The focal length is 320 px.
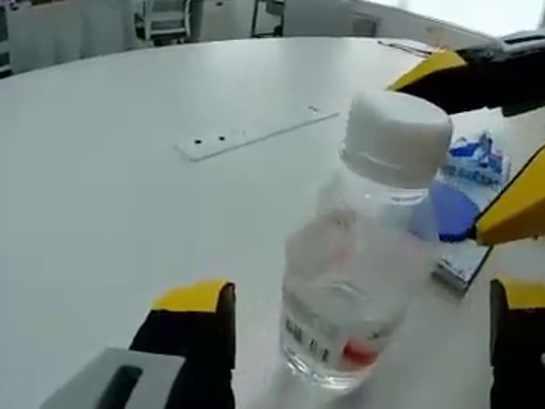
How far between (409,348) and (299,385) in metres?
0.08

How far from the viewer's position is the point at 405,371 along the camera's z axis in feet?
0.61

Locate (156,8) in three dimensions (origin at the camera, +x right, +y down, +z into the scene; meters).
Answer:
(-1.274, -1.781, 2.596)

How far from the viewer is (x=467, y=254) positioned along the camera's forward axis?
26.9 cm

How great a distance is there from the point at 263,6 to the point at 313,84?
2.75m

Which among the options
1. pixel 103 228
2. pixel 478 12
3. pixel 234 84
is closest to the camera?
pixel 103 228

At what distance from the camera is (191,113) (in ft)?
1.59

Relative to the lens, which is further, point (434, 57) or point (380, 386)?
point (380, 386)

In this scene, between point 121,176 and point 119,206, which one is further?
point 121,176

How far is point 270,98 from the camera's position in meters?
0.56

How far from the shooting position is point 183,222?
296mm

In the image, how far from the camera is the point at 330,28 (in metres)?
2.66

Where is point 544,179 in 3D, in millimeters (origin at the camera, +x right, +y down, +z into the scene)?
(77, -4, 68)

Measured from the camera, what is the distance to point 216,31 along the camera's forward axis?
3.02 m

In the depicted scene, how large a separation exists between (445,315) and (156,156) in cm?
34.9

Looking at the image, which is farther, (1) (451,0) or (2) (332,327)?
(1) (451,0)

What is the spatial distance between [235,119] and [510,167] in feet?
1.50

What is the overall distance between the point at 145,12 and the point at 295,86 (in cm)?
279.0

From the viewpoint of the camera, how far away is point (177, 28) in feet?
9.20

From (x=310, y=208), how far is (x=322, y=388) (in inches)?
7.36

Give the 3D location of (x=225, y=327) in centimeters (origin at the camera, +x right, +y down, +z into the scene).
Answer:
(-1.7, 4.0, 10.0)

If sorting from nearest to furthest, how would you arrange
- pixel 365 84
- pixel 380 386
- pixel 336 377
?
pixel 336 377
pixel 380 386
pixel 365 84

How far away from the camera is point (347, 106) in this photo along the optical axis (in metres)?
0.57
